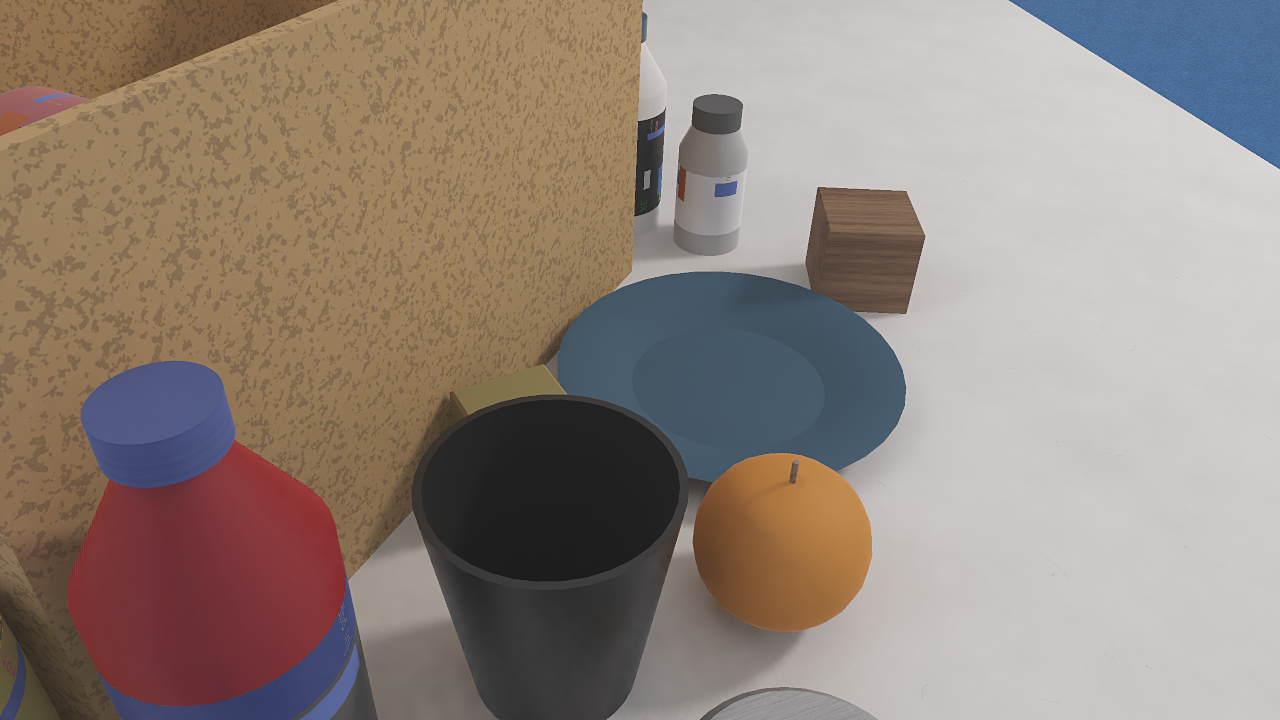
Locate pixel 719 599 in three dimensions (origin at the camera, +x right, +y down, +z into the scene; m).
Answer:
(0.030, 0.092, 0.371)

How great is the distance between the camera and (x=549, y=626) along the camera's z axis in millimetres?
293

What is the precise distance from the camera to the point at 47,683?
0.970 ft

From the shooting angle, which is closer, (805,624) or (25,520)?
(25,520)

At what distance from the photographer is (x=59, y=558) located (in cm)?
26.1

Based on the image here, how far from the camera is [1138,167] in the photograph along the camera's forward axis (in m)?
0.751

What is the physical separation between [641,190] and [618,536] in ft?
1.001

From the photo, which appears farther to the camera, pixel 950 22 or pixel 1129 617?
pixel 950 22

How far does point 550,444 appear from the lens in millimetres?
356

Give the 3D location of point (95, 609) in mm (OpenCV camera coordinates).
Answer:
(-129, 59, 229)

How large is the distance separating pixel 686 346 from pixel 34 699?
34.5cm

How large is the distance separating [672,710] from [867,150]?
52.2 centimetres

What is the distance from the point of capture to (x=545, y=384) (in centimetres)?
43.4

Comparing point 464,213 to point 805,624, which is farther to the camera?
point 464,213

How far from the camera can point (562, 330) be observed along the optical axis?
1.733ft

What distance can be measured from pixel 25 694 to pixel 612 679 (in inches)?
6.77

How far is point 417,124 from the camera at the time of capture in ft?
1.160

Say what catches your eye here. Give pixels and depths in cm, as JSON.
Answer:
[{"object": "block", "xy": [864, 248], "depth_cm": 54.7}, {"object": "bottle", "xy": [711, 178], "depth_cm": 58.6}]
